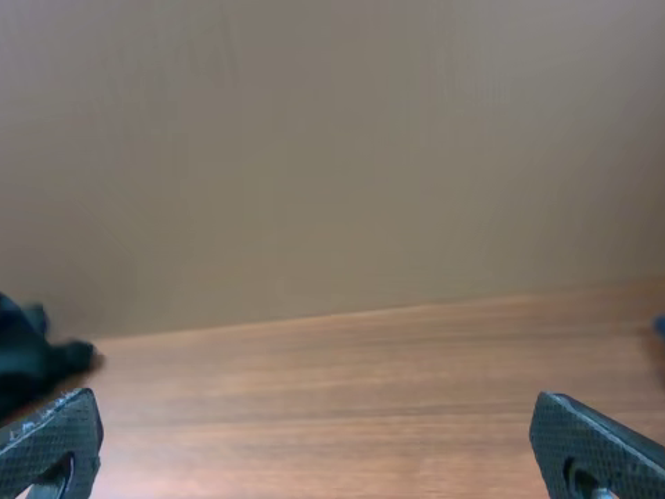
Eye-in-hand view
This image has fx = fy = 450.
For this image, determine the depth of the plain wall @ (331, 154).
Approximately 0.58 metres.
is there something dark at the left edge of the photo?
yes, there is
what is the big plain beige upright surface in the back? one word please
wall
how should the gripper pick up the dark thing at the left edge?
move left to get it fully in view first, then close the fingers on it gently.
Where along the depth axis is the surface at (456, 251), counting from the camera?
Approximately 0.60 metres.
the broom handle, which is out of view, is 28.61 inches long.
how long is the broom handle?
28.61 inches
